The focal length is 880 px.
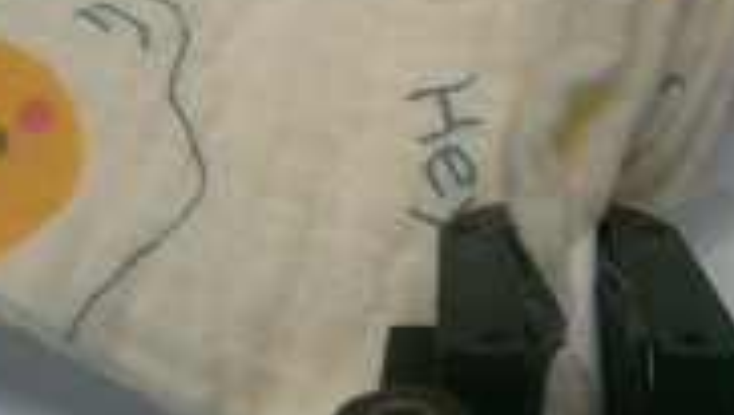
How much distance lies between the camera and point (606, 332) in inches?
3.23

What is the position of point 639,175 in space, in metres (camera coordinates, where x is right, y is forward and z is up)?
(0.032, 0.100, 0.004)

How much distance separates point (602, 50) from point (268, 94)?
47mm

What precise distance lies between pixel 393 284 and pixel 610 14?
4.0cm

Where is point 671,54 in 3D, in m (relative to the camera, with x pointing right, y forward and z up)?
(0.036, 0.101, 0.018)

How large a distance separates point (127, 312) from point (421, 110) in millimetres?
43

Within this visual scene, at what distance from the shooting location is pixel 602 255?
0.090 meters

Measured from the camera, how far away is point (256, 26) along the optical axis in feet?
0.426

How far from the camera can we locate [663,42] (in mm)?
96

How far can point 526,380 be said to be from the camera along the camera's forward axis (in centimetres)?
7.4

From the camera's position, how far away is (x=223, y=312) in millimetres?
103

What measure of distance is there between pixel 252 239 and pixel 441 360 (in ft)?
0.131

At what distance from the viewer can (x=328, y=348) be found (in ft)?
0.338

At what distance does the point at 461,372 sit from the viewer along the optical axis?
0.242 ft

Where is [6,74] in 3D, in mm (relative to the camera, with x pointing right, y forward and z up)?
(-50, 130, 19)

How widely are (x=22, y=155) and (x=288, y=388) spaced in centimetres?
5.0

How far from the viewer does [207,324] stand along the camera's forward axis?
0.336 ft
